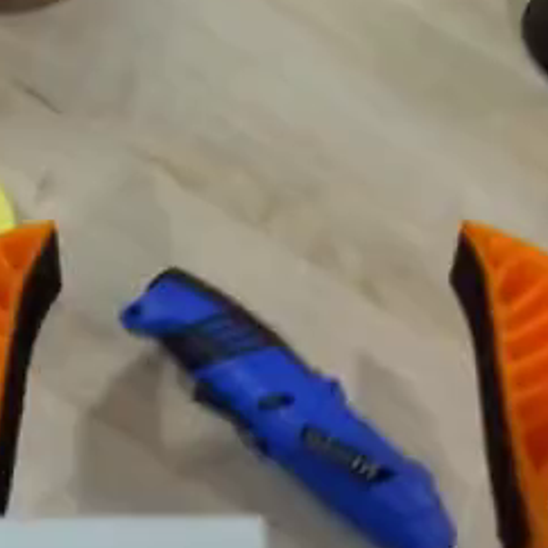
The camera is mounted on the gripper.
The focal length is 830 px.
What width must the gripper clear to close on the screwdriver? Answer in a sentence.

It measures about 5.2 cm.

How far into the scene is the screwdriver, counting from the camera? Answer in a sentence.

That's 42.1 cm.

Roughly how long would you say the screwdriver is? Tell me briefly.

Estimated 20.2 cm.

